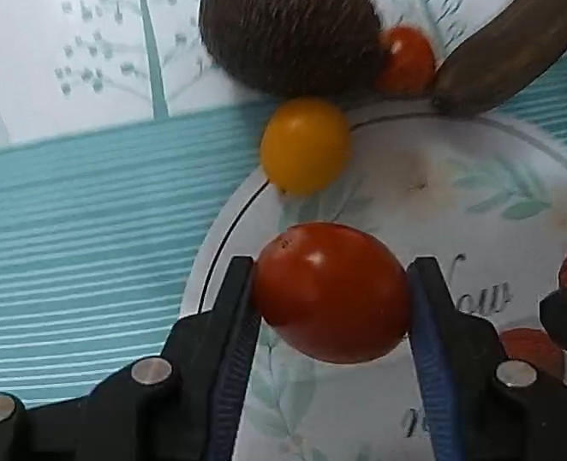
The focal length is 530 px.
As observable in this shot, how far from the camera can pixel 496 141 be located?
209mm

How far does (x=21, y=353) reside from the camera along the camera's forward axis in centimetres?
18.5

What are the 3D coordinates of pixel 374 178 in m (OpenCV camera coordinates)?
(0.036, -0.020, 0.204)

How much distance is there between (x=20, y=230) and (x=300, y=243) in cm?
13.7

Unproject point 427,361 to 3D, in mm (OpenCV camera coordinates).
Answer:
(28, 26, 99)

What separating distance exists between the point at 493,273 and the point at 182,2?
0.178 m

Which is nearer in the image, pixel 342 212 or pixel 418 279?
pixel 418 279

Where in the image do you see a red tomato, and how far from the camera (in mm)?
(333,290), 109 mm

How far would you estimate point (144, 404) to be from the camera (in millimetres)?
78

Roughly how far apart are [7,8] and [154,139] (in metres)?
0.109

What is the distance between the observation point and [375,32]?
0.171 metres

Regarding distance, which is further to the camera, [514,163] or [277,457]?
[514,163]

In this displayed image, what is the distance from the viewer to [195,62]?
0.212m

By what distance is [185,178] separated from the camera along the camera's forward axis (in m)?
0.202

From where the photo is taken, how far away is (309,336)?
0.115 meters

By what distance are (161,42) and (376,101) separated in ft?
0.316

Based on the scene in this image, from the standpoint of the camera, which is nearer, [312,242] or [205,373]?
[205,373]

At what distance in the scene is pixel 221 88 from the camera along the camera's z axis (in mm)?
210
